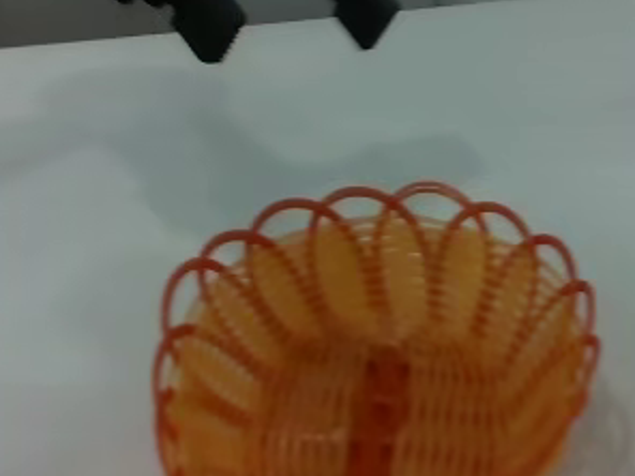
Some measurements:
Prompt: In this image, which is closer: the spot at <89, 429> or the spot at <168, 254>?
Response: spot at <89, 429>

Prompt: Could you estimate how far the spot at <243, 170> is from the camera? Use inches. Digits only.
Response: 24.3

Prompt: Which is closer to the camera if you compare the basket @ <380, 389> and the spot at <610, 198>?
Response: basket @ <380, 389>

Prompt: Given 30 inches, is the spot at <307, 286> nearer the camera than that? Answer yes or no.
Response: Yes.

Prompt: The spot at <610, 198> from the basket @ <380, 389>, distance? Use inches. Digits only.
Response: 7.3

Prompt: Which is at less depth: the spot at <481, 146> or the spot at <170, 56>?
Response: spot at <481, 146>

